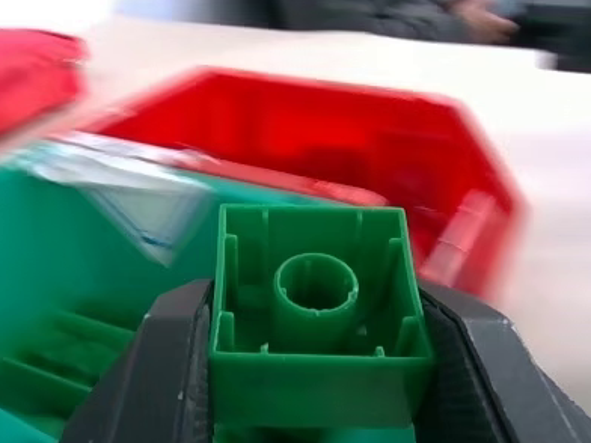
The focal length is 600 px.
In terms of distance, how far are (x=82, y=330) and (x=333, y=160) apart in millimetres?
164

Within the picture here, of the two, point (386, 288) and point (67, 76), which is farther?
point (67, 76)

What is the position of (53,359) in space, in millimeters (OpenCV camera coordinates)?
(-90, 52, 215)

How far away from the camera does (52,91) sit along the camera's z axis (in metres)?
0.49

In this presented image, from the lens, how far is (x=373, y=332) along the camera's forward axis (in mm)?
101

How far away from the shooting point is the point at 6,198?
0.21 m

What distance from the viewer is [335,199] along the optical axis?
0.20 m

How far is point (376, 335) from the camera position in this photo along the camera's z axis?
100 mm

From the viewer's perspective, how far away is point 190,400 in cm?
6.5

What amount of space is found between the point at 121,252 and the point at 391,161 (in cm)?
14.6

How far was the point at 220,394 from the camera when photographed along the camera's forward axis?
0.09 metres

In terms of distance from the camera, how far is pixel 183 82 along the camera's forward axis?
323 millimetres

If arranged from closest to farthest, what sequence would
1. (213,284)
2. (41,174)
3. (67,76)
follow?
(213,284) → (41,174) → (67,76)

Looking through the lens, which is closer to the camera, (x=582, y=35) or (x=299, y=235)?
(x=299, y=235)

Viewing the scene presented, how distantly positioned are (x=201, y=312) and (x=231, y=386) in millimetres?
12

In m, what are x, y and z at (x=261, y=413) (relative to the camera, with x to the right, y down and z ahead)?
(-0.005, 0.029, 0.087)

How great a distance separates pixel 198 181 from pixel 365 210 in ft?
0.39

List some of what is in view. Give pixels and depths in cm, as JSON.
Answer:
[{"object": "green block", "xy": [314, 314], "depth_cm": 9.1}]
